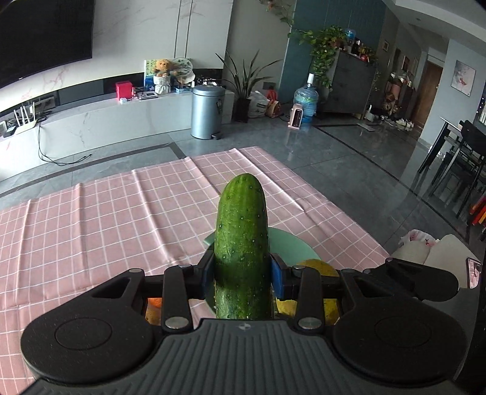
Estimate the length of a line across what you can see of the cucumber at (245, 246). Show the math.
True size: about 3.5 cm
Edges: (214, 248), (269, 246)
Size in the image = sqrt((269 - 214)^2 + (248 - 246)^2) = 55 px
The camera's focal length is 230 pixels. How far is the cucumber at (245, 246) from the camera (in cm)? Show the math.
Depth = focal length * true size / size in the image = 230 * 3.5 / 55 = 14.6 cm
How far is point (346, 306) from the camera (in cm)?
7.6
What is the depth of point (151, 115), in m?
1.560
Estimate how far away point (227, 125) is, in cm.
198.6
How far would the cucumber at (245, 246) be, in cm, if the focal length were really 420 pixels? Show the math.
Depth = focal length * true size / size in the image = 420 * 3.5 / 55 = 26.7 cm
